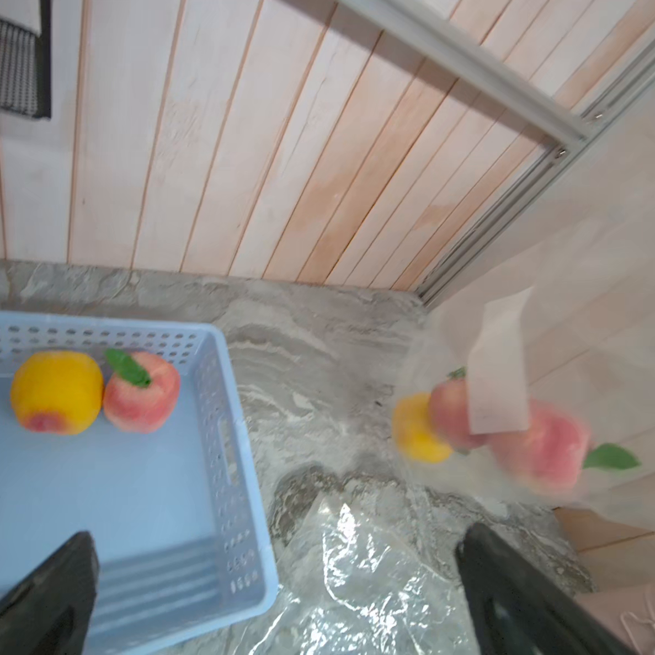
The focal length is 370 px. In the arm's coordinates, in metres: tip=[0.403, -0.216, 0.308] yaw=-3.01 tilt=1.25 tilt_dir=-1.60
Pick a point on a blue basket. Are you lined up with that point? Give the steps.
Blue basket: pixel (241, 452)
Going straight down, the gripper lands at: (125, 645)
Gap right in the picture ≈ 0.057 m
Gap up in the picture ≈ 0.126 m
Picture right, in the arm's axes = (cos(yaw), sin(yaw)) = (cos(-3.01), sin(-3.01)) = (-0.991, -0.131)
Picture up, in the arm's axes = (-sin(yaw), cos(yaw)) = (0.131, -0.991)
Move = gap right * picture right + gap up * picture up = 0.057 * (-0.991, -0.131) + 0.126 * (0.131, -0.991) = (-0.040, -0.132) m
New position = tip + move = (0.403, -0.216) + (-0.040, -0.132) = (0.363, -0.348) m
Length of the move = sqrt((-0.040)^2 + (-0.132)^2) = 0.138 m
Lined up (within 0.02 m)? 0.138 >= 0.02, so no
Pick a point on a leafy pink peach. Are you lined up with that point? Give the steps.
Leafy pink peach: pixel (142, 391)
Going straight down, the gripper lands at: (125, 645)
Gap right in the picture ≈ -0.039 m, after correcting for the viewing angle (in raw pixels, the point is right of the landing spot)
Gap up in the picture ≈ 0.170 m
Picture right, in the arm's axes = (cos(yaw), sin(yaw)) = (cos(-3.01), sin(-3.01)) = (-0.991, -0.131)
Picture up, in the arm's axes = (-sin(yaw), cos(yaw)) = (0.131, -0.991)
Move = gap right * picture right + gap up * picture up = -0.039 * (-0.991, -0.131) + 0.170 * (0.131, -0.991) = (0.061, -0.163) m
New position = tip + move = (0.403, -0.216) + (0.061, -0.163) = (0.464, -0.379) m
Length of the move = sqrt(0.061^2 + (-0.163)^2) = 0.174 m
Lined up (within 0.02 m)? 0.174 >= 0.02, so no
